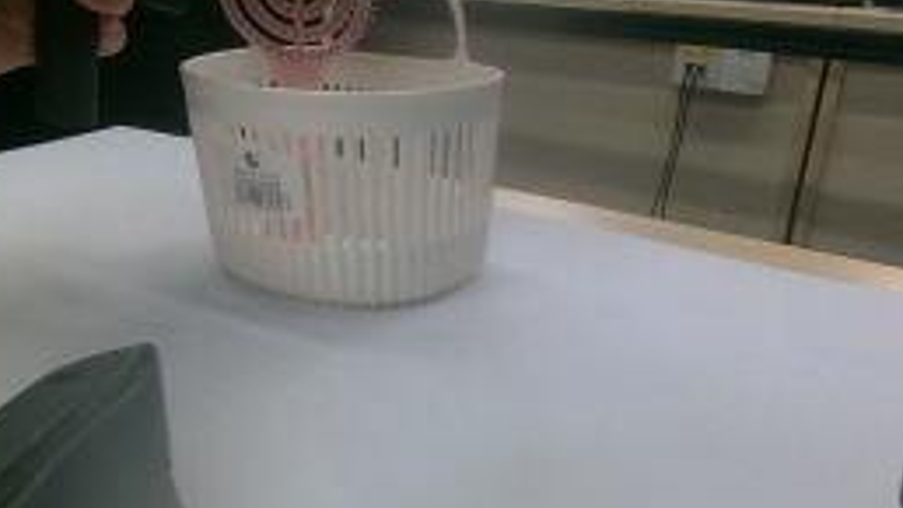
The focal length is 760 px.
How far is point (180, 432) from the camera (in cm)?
27.0
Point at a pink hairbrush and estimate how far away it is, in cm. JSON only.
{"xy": [295, 5], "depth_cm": 32.9}
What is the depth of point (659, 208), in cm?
158.0
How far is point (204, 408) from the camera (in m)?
0.28
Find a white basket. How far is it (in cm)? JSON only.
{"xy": [348, 169], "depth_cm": 32.5}
